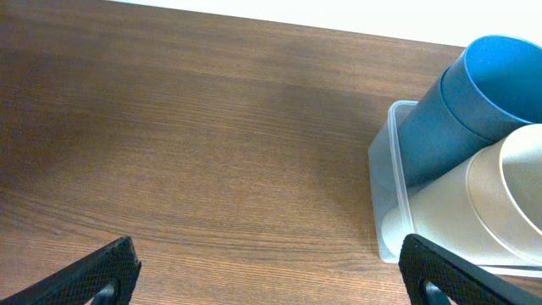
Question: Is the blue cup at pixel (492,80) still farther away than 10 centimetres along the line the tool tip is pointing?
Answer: yes

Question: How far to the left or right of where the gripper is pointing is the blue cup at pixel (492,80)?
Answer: Best guess: 20.8 centimetres to the right.

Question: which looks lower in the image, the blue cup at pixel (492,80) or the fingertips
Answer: The fingertips are lower in the image.

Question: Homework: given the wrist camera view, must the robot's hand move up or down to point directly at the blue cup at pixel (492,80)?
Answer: The answer is up.

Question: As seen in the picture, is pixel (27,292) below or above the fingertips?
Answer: In the picture, pixel (27,292) is below the fingertips.

